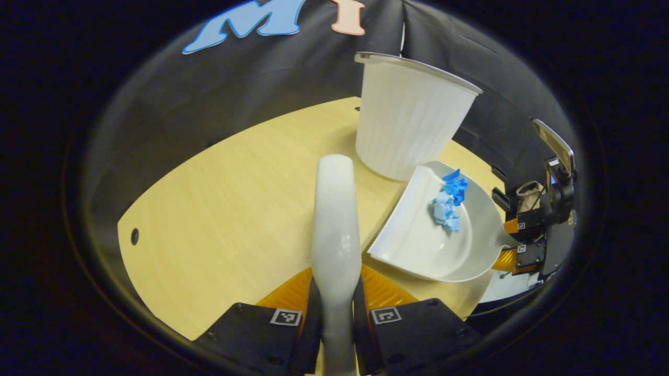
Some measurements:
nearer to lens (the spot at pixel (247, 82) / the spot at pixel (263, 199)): The spot at pixel (263, 199)
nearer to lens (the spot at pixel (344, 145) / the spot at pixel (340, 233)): The spot at pixel (340, 233)
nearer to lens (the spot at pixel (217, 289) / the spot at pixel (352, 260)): The spot at pixel (352, 260)
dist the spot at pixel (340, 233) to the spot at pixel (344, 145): 11.8 inches
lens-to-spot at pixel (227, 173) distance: 11.7 inches
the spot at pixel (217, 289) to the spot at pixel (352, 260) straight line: 8.9 inches
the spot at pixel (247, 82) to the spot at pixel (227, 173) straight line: 12.7 inches
